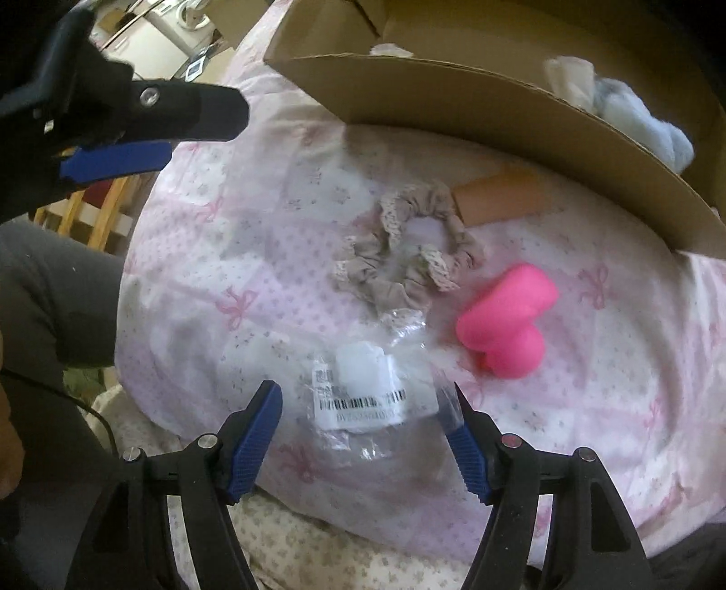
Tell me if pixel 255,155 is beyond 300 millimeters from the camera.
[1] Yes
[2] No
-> 2
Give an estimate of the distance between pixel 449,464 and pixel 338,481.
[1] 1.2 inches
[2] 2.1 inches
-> 2
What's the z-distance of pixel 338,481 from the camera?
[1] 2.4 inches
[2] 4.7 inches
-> 2
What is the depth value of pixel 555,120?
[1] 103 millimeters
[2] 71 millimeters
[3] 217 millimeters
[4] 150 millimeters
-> 2
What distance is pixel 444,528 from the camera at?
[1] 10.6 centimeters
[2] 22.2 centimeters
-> 1
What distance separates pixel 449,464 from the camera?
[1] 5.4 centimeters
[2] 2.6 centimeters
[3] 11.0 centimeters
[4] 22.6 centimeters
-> 3
